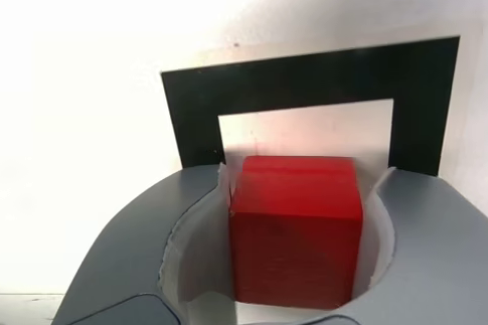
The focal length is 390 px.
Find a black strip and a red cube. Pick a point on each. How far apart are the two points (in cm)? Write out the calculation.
Black strip: pixel (413, 73), depth ≈ 12.8 cm
Red cube: pixel (297, 208), depth ≈ 11.9 cm
Gap in the image plane ≈ 5.9 cm
Depth gap = 12.8 - 11.9 = 0.9 cm
Straight-line distance = √(gap in the image plane² + depth gap²) = √(5.9² + 0.9²) = 6.0 cm
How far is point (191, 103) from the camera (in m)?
0.143
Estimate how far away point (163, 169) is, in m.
0.160
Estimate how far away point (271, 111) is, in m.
0.141
